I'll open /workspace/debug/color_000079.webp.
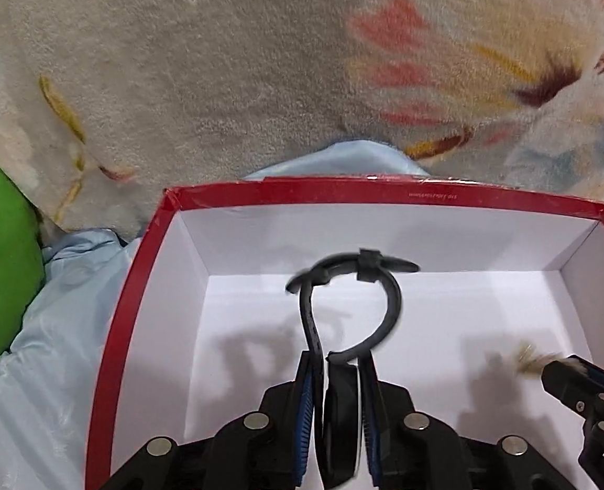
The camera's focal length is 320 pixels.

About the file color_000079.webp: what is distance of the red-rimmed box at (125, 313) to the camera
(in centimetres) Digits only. 13.8
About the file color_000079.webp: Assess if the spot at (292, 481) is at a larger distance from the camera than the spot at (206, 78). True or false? false
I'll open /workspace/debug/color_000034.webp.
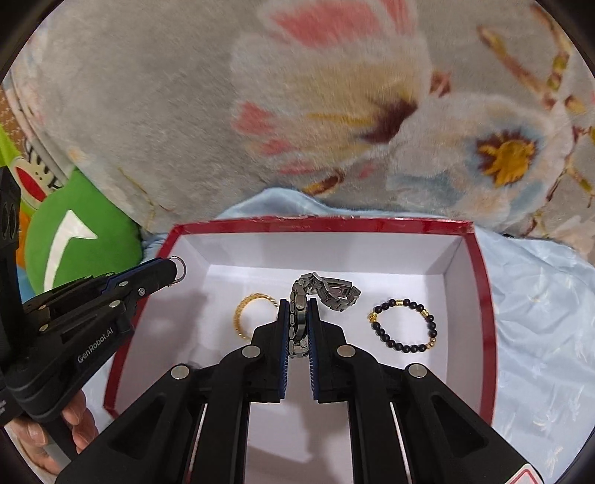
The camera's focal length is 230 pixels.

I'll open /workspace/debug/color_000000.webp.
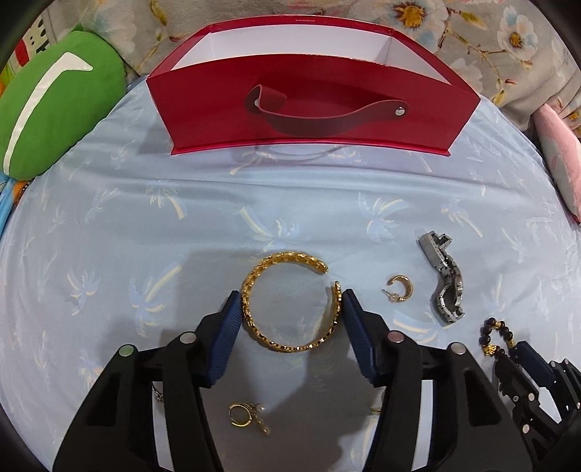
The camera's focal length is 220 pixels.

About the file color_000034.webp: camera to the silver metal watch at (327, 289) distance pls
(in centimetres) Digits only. 13.3
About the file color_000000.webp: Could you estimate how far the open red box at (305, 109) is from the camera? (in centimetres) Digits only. 17.3
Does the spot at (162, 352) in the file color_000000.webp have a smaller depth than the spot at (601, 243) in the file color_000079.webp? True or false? true
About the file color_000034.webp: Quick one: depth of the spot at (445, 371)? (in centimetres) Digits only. 16.3
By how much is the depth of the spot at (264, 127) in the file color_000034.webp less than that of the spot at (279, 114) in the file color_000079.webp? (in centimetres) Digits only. 2.9
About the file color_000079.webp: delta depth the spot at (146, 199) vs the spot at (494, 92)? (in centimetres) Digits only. 9.9
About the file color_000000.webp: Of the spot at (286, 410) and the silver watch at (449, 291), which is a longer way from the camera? silver watch at (449, 291)
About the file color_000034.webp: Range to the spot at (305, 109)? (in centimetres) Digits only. 16.1
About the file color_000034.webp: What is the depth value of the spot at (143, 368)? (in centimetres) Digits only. 19.9
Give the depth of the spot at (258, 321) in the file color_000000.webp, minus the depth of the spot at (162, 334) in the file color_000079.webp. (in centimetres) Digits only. -5.0
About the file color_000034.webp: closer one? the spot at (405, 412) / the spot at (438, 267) spot at (405, 412)
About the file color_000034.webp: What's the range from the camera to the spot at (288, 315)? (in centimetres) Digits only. 11.0
